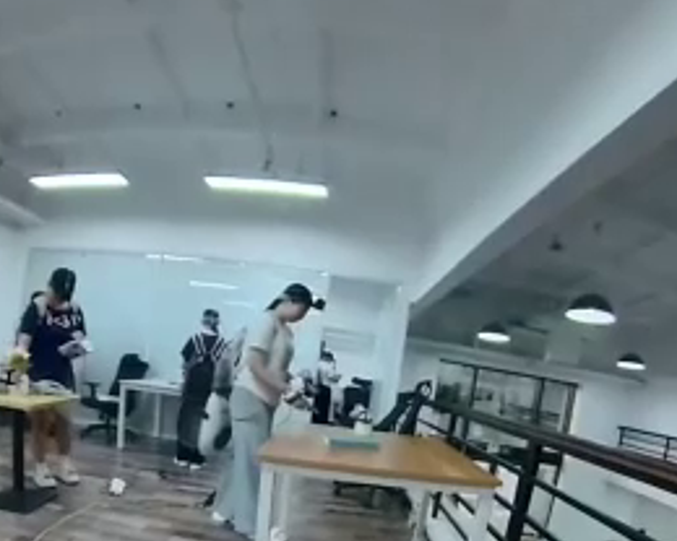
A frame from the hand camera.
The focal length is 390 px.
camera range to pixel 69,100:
414 centimeters
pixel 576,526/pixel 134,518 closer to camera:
pixel 134,518
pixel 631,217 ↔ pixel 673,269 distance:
144 centimeters
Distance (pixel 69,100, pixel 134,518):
445 centimeters
